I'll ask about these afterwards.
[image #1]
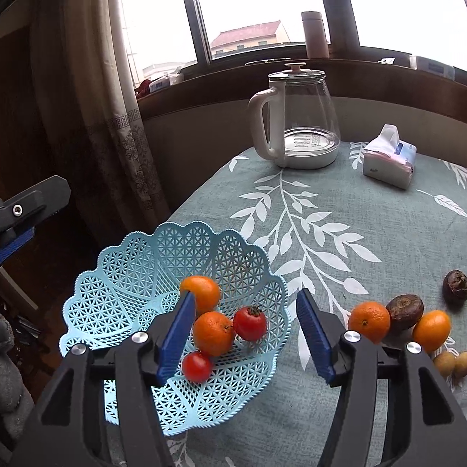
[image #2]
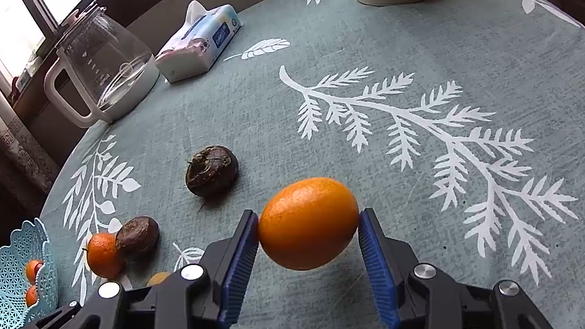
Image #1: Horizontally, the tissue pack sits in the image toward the right.
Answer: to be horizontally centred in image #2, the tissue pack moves right.
